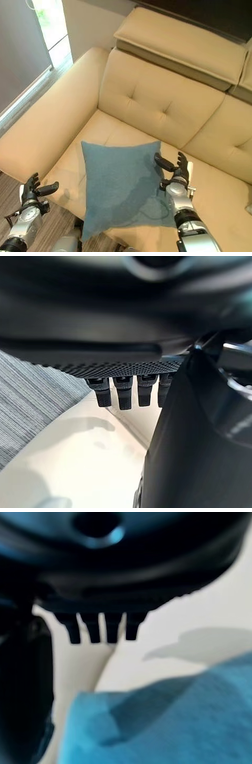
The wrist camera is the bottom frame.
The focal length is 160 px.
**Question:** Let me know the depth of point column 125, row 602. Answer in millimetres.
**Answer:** Roughly 72 mm

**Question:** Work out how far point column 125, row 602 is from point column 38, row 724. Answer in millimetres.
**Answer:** Roughly 74 mm

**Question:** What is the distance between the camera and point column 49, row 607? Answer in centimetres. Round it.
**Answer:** Roughly 7 cm

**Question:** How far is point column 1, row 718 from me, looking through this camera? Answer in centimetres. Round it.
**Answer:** Roughly 6 cm

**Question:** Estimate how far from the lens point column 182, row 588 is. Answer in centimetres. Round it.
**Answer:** Roughly 6 cm

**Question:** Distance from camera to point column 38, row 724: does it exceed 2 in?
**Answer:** Yes

